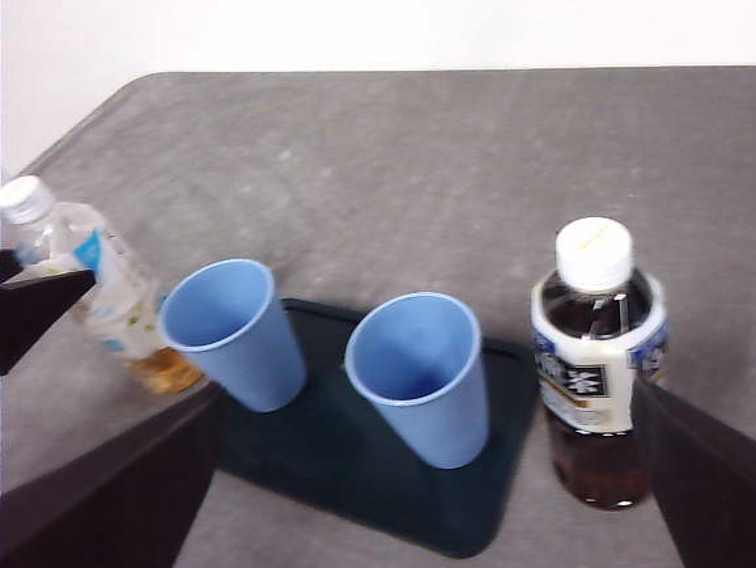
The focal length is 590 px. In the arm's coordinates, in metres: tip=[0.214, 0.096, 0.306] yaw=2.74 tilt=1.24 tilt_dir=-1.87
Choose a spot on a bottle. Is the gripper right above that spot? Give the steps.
Bottle: pixel (599, 326)
Going straight down, the gripper lands: below the picture
Gap right in the picture ≈ 0.047 m
Gap up in the picture ≈ 0.102 m
Picture right, in the arm's axes = (cos(yaw), sin(yaw)) = (cos(2.74), sin(2.74)) = (-0.920, 0.391)
Picture up, in the arm's axes = (-sin(yaw), cos(yaw)) = (-0.391, -0.920)
Move = gap right · picture right + gap up · picture up = 0.047 · (-0.920, 0.391) + 0.102 · (-0.391, -0.920) = (-0.083, -0.075) m
Target = tip + move = (0.214, 0.096) + (-0.083, -0.075) = (0.131, 0.021) m
Length of the move = √((-0.083)² + (-0.075)²) = 0.112 m
Lined up (within 0.02 m)? 0.112 ≥ 0.02, so no
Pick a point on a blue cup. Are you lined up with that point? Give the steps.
Blue cup: pixel (223, 318)
Going straight down, the gripper lands: below the picture
Gap right in the picture ≈ -0.218 m
Gap up in the picture ≈ 0.240 m
Picture right, in the arm's axes = (cos(yaw), sin(yaw)) = (cos(2.74), sin(2.74)) = (-0.920, 0.391)
Picture up, in the arm's axes = (-sin(yaw), cos(yaw)) = (-0.391, -0.920)
Move = gap right · picture right + gap up · picture up = -0.218 · (-0.920, 0.391) + 0.240 · (-0.391, -0.920) = (0.107, -0.306) m
Target = tip + move = (0.214, 0.096) + (0.107, -0.306) = (0.321, -0.210) m
Length of the move = √(0.107² + (-0.306)²) = 0.324 m
Lined up (within 0.02 m)? 0.324 ≥ 0.02, so no
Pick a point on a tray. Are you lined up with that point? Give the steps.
Tray: pixel (323, 450)
Going straight down, the gripper lands: below the picture
Gap right in the picture ≈ -0.151 m
Gap up in the picture ≈ 0.160 m
Picture right, in the arm's axes = (cos(yaw), sin(yaw)) = (cos(2.74), sin(2.74)) = (-0.920, 0.391)
Picture up, in the arm's axes = (-sin(yaw), cos(yaw)) = (-0.391, -0.920)
Move = gap right · picture right + gap up · picture up = -0.151 · (-0.920, 0.391) + 0.160 · (-0.391, -0.920) = (0.076, -0.206) m
Target = tip + move = (0.214, 0.096) + (0.076, -0.206) = (0.290, -0.110) m
Length of the move = √(0.076² + (-0.206)²) = 0.220 m
Lined up (within 0.02 m)? 0.220 ≥ 0.02, so no
